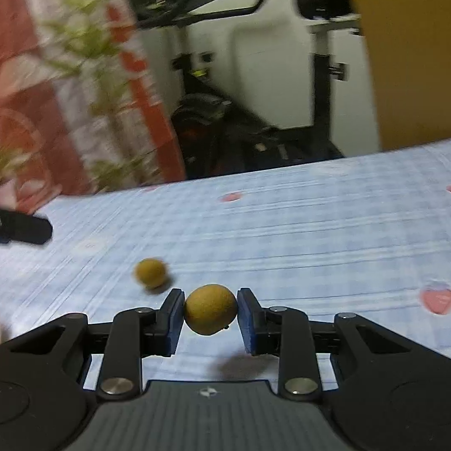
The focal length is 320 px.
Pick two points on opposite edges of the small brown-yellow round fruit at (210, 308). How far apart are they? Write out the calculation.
Physical size ≈ 2.2 cm
Edges: (207, 284), (214, 333)
Apparent size = √((214 - 207)² + (333 - 284)²) = 49 px
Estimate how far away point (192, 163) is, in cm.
134.6
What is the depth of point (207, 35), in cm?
131.1
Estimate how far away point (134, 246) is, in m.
0.340
